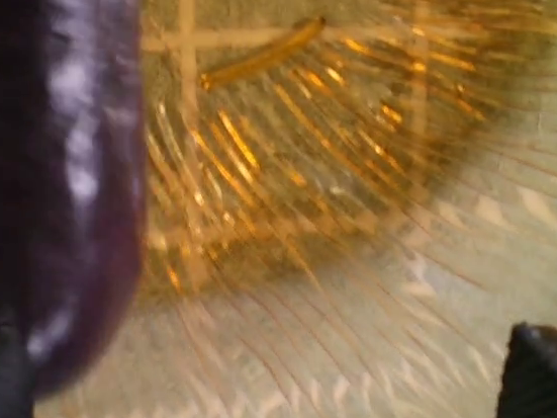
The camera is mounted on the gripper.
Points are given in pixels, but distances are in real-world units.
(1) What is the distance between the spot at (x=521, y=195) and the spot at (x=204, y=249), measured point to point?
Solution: 7.0 centimeters
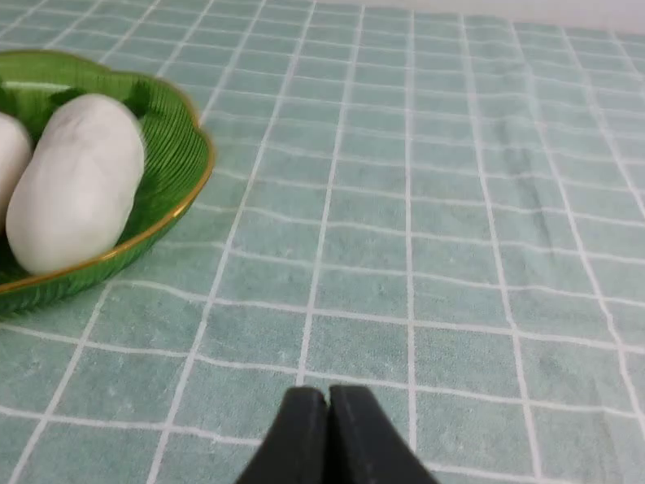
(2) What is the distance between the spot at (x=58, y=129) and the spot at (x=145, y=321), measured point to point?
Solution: 10.9 centimeters
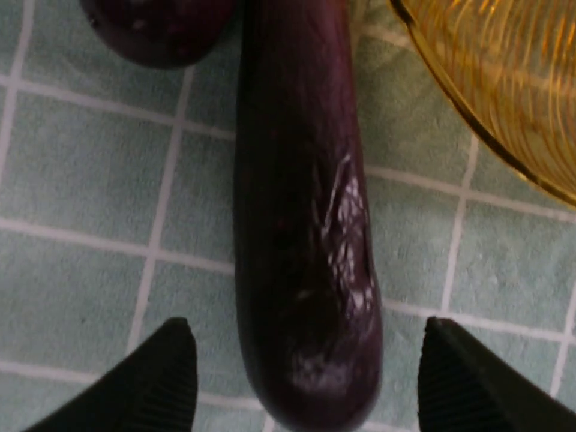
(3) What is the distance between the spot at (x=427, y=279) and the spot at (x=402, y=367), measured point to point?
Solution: 3.0 centimeters
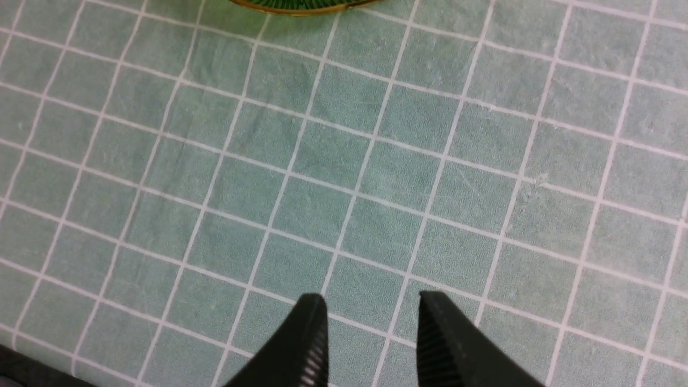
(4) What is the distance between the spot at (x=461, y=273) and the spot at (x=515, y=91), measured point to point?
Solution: 12.4 centimeters
